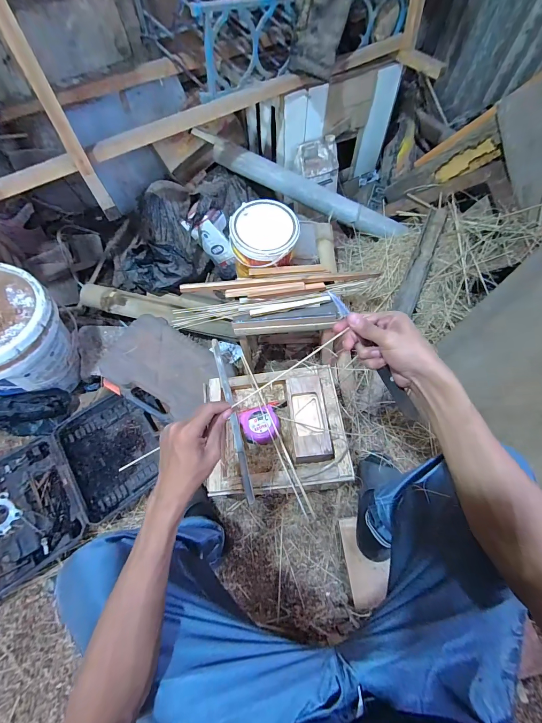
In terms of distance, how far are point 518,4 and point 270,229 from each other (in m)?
1.397

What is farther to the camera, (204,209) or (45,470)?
(204,209)

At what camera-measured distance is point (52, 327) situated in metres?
0.790

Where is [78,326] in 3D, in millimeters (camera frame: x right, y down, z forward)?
(-618, -113, 989)

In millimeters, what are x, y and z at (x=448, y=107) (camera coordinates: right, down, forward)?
(847, -1212, 1469)

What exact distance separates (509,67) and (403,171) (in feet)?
1.875

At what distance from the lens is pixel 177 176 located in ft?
4.044

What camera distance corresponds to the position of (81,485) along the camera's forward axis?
825 mm

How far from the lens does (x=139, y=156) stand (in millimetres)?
1286

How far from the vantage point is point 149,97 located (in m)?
1.182

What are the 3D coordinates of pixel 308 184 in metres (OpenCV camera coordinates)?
(0.130, -0.618, 1.072)

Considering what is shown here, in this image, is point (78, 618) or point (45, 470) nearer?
point (78, 618)

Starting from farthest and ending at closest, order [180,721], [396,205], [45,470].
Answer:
[396,205] → [45,470] → [180,721]

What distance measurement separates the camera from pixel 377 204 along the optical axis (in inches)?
49.30

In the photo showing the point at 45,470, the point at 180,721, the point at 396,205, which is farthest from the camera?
the point at 396,205

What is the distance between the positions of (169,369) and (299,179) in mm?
779

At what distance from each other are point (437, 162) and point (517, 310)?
82.5 centimetres

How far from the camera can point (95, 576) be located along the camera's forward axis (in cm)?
38.5

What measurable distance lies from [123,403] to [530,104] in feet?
4.989

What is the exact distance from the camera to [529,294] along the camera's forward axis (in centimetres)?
58.9

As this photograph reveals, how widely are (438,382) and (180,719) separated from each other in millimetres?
469

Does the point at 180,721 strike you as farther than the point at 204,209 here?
No

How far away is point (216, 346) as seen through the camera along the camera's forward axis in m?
0.750
